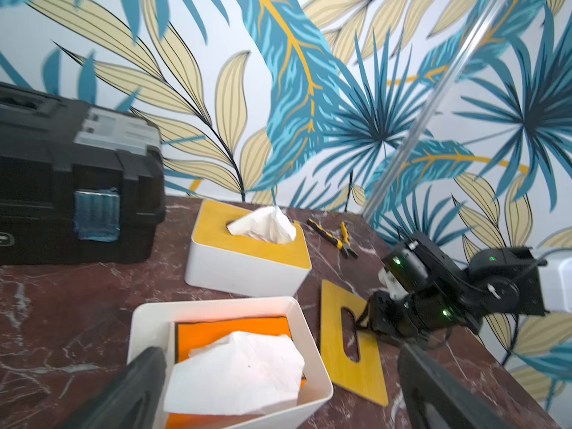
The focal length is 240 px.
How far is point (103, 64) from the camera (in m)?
0.447
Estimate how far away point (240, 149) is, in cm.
65.2
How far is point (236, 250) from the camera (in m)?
0.396
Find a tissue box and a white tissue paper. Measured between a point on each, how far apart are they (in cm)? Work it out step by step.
Tissue box: pixel (246, 265), depth ≈ 40.8 cm
White tissue paper: pixel (238, 376), depth ≈ 25.9 cm
Gap across the image ≈ 8.3 cm
Depth gap = 40.8 − 25.9 = 14.9 cm
Straight-line distance = √(gap across the image² + depth gap²) = √(8.3² + 14.9²) = 17.1 cm
